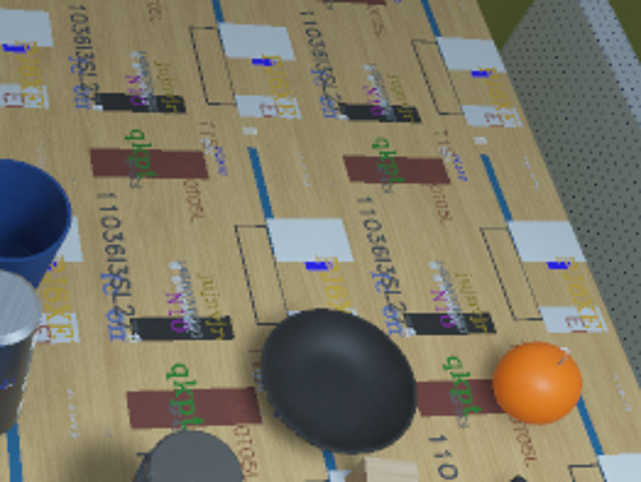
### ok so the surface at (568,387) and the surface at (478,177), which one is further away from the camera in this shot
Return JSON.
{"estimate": "surface at (478,177)"}

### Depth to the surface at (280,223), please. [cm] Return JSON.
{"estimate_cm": 85.0}

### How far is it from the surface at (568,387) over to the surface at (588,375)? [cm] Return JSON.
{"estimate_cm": 9.6}

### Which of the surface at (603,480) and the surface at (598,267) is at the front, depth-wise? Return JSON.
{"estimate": "surface at (603,480)"}

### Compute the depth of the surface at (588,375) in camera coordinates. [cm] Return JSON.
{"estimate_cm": 86.6}

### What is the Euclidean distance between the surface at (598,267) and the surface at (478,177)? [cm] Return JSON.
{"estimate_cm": 99.0}

